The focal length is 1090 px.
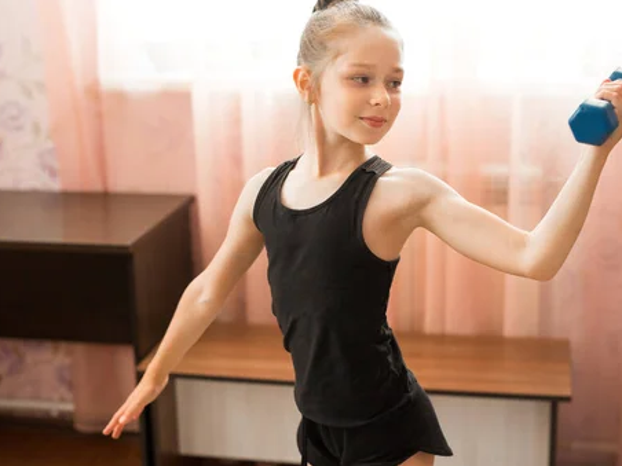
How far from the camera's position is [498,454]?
221cm

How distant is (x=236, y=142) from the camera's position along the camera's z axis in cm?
242

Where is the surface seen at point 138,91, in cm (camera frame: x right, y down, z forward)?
(-39, -32, 248)

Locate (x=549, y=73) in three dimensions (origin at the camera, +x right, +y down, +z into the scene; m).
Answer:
(0.49, -0.33, 2.23)

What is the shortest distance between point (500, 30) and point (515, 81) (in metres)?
0.11

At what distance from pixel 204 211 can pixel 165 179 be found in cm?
15

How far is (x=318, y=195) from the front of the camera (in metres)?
1.42

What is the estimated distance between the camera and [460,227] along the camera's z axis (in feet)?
4.44

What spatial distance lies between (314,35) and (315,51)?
2 cm

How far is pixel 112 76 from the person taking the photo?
96.8 inches

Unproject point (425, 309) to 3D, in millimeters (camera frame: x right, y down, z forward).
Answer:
(254, 170, 2400)

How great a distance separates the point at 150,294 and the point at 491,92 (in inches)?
32.7

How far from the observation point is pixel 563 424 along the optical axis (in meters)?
2.50

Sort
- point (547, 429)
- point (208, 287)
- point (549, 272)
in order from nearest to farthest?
point (549, 272) → point (208, 287) → point (547, 429)

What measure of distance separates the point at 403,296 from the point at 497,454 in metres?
0.41

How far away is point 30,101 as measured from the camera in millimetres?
2589

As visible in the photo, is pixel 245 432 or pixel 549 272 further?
pixel 245 432

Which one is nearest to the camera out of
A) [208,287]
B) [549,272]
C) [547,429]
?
[549,272]

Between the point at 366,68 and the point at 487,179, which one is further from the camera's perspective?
the point at 487,179

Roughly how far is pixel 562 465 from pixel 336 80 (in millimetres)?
1467

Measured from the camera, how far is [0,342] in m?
2.81

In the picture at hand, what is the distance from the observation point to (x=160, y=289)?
235 cm

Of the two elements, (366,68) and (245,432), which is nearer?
(366,68)
